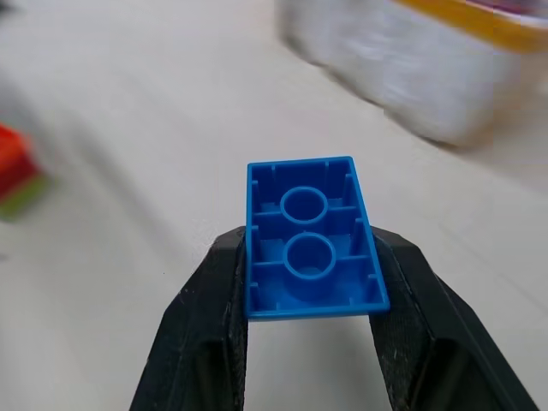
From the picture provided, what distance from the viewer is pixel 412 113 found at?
0.274 m

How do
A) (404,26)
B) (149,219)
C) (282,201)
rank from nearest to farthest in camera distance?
(282,201) → (149,219) → (404,26)

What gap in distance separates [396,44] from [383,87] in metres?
0.038

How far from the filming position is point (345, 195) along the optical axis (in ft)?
0.310

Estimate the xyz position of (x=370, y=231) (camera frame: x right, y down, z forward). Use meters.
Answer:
(0.023, 0.006, 0.079)

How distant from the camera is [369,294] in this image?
75 millimetres

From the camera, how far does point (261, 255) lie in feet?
0.285

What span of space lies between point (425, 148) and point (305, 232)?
22.8 cm

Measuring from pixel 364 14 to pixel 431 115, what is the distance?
0.318 feet

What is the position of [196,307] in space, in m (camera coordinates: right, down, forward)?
(-0.014, 0.019, 0.064)

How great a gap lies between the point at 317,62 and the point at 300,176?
0.283 meters

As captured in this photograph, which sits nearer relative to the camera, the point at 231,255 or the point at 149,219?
the point at 231,255

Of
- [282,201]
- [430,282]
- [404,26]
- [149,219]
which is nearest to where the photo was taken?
[430,282]

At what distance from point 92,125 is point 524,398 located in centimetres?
26.8

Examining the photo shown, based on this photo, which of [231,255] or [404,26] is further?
[404,26]

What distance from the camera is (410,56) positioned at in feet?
0.833

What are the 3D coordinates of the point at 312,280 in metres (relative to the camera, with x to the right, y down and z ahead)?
(0.009, 0.016, 0.075)

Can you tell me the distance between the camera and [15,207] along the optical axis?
191 mm

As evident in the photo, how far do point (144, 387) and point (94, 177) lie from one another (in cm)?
18.7

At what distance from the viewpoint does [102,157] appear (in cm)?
22.3

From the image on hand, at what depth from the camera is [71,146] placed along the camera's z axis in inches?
8.89

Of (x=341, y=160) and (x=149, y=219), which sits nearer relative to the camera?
(x=341, y=160)

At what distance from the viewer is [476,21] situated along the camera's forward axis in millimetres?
209
